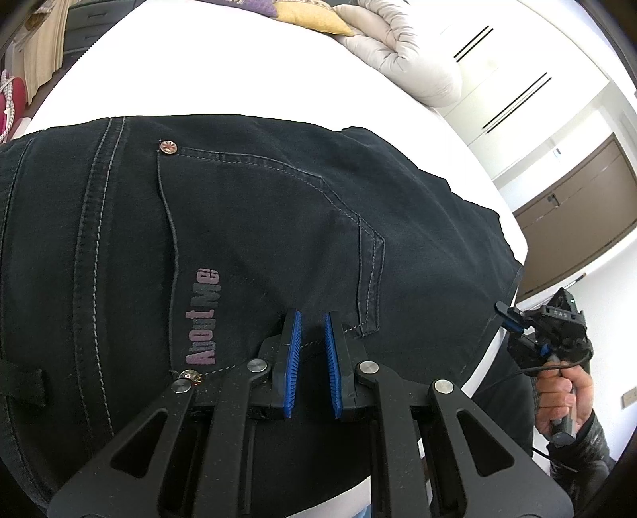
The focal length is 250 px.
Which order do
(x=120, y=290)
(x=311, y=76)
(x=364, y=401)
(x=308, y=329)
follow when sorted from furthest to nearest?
1. (x=311, y=76)
2. (x=308, y=329)
3. (x=120, y=290)
4. (x=364, y=401)

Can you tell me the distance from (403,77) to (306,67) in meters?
0.718

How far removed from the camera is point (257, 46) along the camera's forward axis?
0.416m

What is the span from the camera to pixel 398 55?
80.2 cm

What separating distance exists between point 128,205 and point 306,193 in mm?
109

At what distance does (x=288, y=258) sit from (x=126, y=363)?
0.342 feet

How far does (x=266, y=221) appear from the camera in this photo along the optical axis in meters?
0.140

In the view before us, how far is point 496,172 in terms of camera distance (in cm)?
188.0

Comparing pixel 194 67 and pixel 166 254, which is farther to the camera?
pixel 194 67

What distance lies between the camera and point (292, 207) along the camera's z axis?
0.492 ft

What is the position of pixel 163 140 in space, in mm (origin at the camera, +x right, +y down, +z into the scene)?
(-93, -73, 123)

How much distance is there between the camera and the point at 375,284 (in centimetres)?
16.6

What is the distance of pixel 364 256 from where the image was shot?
0.549ft

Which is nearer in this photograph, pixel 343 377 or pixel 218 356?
pixel 343 377

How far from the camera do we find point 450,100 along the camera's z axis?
3.450ft

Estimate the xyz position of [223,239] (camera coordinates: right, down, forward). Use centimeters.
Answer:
(-4.6, -0.9, 12.5)

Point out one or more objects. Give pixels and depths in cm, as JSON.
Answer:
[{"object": "rolled duvet", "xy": [398, 56], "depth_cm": 80.3}, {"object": "back pocket", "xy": [271, 239], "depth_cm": 13.9}, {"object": "white bed", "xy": [239, 72], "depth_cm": 31.3}]
